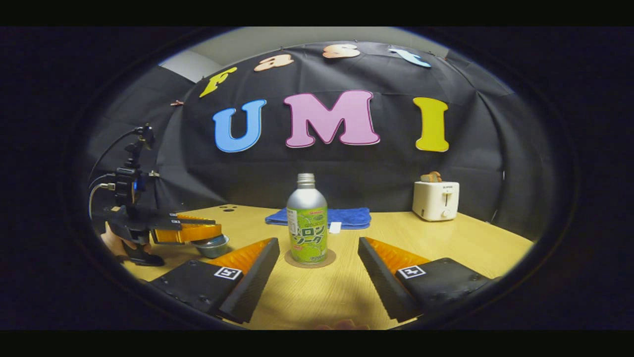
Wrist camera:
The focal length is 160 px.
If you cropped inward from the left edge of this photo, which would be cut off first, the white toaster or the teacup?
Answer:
the teacup
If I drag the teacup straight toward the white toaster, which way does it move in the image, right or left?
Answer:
right
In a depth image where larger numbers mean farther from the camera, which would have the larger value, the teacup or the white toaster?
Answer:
the white toaster
